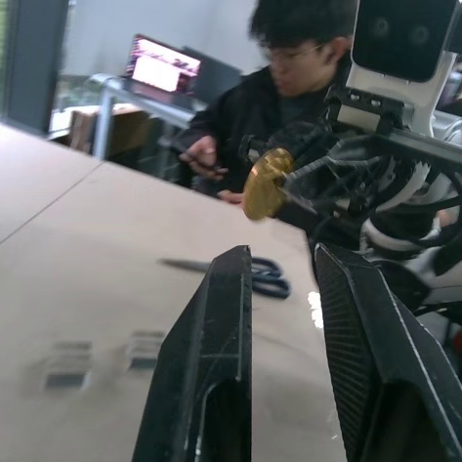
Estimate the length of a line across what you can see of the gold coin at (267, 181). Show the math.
True size ≈ 3.1 cm
Edges: (260, 219), (274, 149)
Size in the image = √((274 − 260)² + (219 − 149)²) = 71 px
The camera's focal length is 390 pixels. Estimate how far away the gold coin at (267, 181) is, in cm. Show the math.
Depth = focal length × true size / size in the image = 390 × 3.1 / 71 = 17.0 cm
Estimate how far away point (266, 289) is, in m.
0.502
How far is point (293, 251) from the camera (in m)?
0.660
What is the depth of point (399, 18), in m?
0.159
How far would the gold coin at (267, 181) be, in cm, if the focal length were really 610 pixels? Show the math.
Depth = focal length × true size / size in the image = 610 × 3.1 / 71 = 26.6 cm
